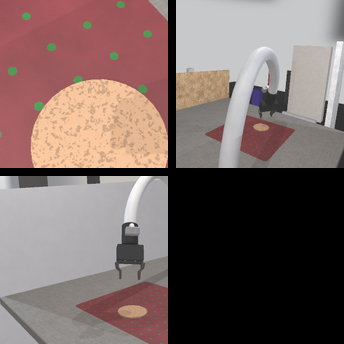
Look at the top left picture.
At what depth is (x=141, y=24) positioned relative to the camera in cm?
27.9

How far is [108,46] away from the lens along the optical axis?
0.27 meters

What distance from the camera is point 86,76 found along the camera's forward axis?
0.26 m

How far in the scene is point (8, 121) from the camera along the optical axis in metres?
0.25
